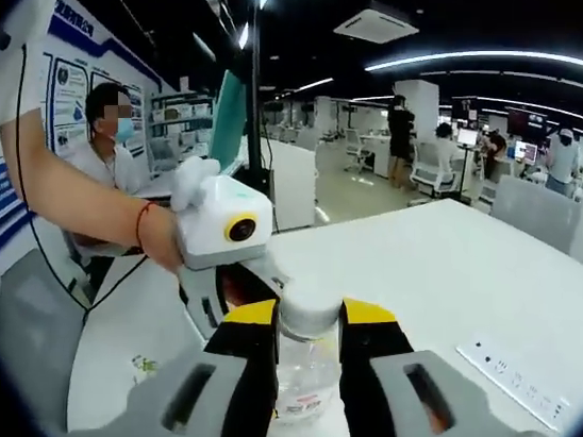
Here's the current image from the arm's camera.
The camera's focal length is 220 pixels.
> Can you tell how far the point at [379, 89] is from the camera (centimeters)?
486 centimeters
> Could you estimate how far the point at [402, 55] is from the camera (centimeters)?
359 centimeters
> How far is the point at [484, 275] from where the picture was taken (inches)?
13 inches
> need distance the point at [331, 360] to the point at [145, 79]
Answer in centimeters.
469 centimeters
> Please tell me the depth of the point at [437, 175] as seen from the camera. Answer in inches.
85 inches
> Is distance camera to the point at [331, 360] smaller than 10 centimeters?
no
